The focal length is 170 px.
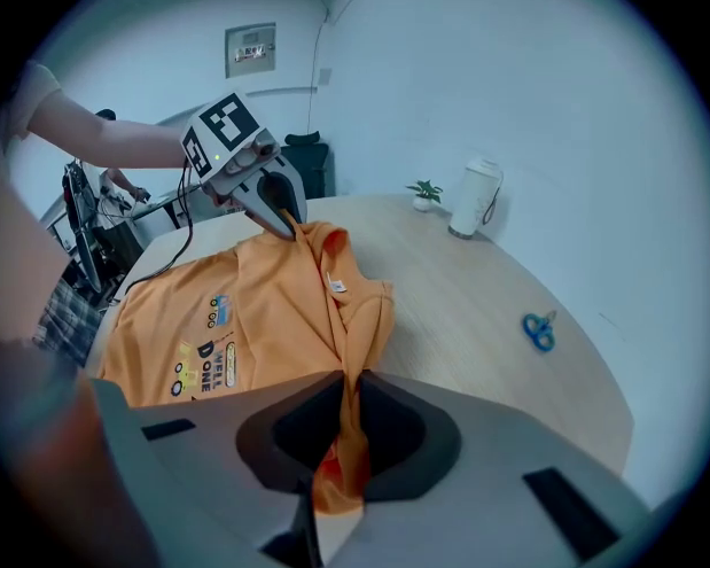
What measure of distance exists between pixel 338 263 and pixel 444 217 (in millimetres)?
457

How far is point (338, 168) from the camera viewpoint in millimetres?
1401

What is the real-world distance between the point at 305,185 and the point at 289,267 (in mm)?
1586

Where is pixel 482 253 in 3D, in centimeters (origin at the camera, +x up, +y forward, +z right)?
(7.5, 36.3, 30.6)

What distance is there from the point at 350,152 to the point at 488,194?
45.84 inches

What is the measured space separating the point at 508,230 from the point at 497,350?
352 mm

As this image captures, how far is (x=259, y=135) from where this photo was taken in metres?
0.148

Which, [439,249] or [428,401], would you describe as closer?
[428,401]

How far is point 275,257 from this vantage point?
0.702 feet

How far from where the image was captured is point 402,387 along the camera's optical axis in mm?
83

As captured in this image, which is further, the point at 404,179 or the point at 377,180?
the point at 377,180

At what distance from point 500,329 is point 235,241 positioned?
21.07 inches

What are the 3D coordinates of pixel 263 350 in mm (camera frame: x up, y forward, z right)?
(-63, 146, -87)

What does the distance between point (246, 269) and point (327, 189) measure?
177.0cm

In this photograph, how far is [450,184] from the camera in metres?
0.489

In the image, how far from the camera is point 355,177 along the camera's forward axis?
1158 mm

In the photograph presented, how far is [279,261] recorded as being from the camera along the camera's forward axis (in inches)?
8.37

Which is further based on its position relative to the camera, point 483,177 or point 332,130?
point 332,130

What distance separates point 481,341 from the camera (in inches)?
8.02

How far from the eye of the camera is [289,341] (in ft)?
0.498

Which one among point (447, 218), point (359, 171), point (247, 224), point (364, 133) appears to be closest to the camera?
point (247, 224)

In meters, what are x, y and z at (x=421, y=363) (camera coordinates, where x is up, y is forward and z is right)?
(-0.091, 0.184, 0.077)

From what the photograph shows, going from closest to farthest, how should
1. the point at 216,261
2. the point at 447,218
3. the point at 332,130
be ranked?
the point at 216,261 → the point at 447,218 → the point at 332,130
